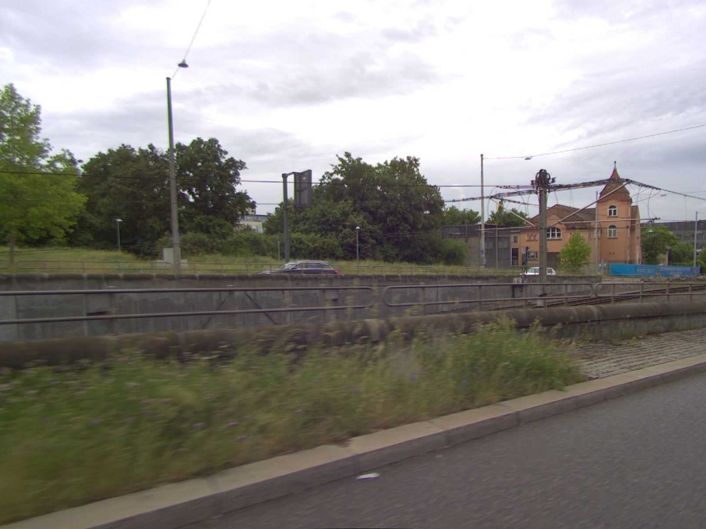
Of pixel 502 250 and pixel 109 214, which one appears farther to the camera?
pixel 502 250

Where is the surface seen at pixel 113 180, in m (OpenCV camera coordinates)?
(-24.85, -8.33, 45.99)

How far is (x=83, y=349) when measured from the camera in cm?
1548

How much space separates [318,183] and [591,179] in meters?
44.7

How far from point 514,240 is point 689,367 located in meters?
76.7

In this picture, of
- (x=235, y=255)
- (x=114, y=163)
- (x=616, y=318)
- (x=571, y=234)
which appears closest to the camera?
(x=616, y=318)

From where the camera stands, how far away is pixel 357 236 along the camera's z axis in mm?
53433

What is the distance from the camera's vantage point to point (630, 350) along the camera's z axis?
22.5ft

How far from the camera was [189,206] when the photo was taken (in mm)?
45128

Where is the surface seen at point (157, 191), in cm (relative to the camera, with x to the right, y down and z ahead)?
(-1984, -713, 4488)

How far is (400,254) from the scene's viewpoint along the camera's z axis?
181 feet

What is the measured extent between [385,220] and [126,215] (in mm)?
29237

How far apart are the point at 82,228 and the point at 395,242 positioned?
3386 centimetres

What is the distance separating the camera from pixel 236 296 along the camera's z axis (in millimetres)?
18753

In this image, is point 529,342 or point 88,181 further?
point 88,181

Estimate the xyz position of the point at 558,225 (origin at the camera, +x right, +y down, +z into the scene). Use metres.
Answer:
(35.33, -6.37, 73.69)

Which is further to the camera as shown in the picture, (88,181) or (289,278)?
(88,181)

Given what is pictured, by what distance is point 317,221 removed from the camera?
5238cm

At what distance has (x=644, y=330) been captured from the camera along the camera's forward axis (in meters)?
8.70

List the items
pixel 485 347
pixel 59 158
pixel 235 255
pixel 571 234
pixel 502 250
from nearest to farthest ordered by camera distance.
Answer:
1. pixel 485 347
2. pixel 59 158
3. pixel 235 255
4. pixel 571 234
5. pixel 502 250

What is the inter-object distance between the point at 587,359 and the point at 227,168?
4535 cm

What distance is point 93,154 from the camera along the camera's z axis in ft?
165

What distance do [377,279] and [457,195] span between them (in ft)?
19.5
